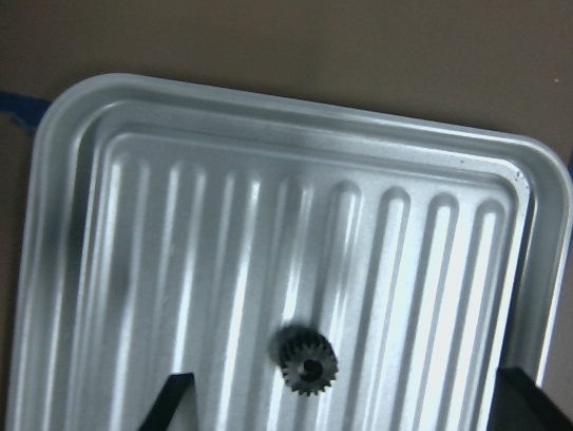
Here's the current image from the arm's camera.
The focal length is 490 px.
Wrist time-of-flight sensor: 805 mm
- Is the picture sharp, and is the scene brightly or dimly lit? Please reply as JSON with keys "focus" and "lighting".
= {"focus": "slightly soft", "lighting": "dim, with reflections on the metal"}
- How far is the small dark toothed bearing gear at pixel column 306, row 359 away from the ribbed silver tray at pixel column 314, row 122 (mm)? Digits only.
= 89
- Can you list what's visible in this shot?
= Metal tray, small dark gear, gripper fingertips, brown surface, bits of blue
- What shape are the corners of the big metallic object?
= Rounded
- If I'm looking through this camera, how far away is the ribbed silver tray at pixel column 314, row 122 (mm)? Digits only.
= 181
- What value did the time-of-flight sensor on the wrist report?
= The wrist time-of-flight sensor reported 805 mm.
